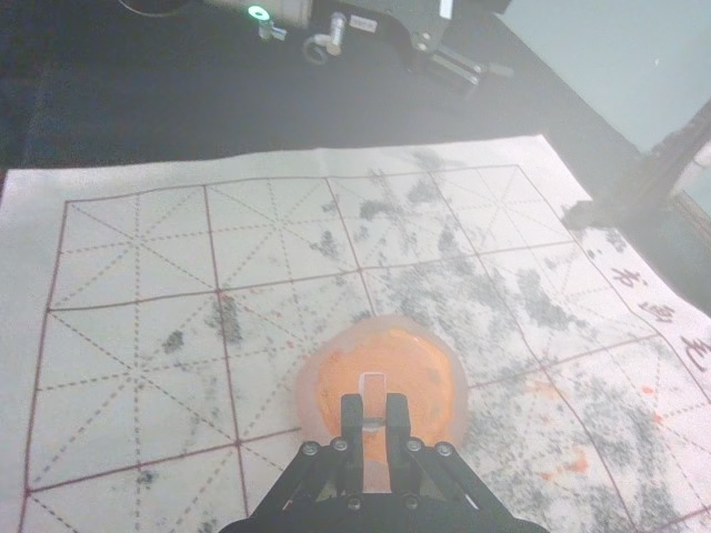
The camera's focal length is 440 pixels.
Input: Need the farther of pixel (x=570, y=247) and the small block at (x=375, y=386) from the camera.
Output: pixel (x=570, y=247)
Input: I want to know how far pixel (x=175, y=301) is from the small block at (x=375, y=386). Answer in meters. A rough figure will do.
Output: around 0.17 m
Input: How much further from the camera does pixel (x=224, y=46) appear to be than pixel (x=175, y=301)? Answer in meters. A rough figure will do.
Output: around 0.20 m
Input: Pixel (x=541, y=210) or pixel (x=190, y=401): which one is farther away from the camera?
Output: pixel (x=541, y=210)
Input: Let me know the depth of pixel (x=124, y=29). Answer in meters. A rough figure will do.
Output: around 0.47 m
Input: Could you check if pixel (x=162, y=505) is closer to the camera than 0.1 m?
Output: nope
